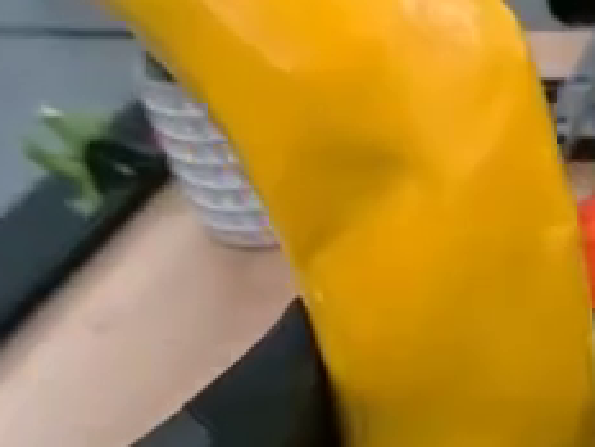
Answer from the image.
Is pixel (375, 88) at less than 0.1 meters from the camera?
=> Yes
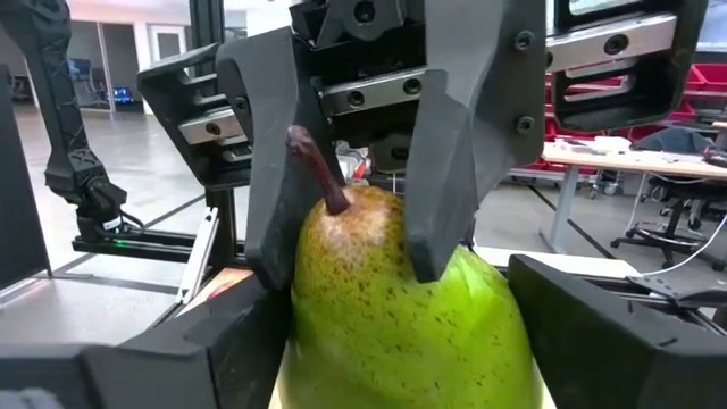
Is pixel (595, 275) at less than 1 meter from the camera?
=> Yes
